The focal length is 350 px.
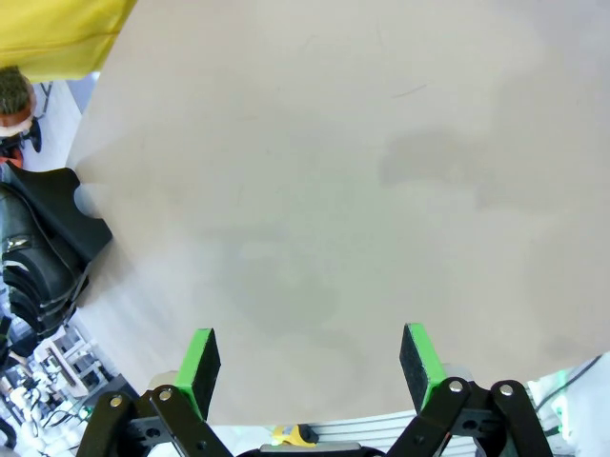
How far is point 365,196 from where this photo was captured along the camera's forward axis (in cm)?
29.2

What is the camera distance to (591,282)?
219 millimetres

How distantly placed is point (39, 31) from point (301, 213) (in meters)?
0.529

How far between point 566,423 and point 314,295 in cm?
41.7

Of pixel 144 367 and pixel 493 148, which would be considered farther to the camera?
pixel 144 367

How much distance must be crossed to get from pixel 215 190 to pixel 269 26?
0.601 feet

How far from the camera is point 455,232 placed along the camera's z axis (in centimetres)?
26.7

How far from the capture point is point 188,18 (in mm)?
293

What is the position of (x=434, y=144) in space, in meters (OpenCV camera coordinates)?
(0.099, -0.070, 0.247)

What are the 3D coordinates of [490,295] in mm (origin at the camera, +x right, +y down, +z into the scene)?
(163, 53, 272)

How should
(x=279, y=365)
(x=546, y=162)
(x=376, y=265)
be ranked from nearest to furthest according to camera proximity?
1. (x=546, y=162)
2. (x=376, y=265)
3. (x=279, y=365)

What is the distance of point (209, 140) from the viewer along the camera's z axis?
0.345m

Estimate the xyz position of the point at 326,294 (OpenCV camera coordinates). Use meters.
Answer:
(0.022, 0.062, 0.356)

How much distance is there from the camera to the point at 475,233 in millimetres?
258

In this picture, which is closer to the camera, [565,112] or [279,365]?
[565,112]

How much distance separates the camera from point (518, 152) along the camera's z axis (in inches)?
8.55

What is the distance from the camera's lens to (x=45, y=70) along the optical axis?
1.461 ft

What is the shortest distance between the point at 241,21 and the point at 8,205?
51.2 centimetres

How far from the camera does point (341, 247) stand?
0.324 meters

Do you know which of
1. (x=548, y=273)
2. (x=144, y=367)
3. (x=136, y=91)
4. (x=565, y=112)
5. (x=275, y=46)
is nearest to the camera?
(x=565, y=112)

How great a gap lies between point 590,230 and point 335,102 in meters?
0.235

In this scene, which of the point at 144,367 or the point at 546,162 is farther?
the point at 144,367

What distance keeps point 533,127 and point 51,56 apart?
2.233 feet
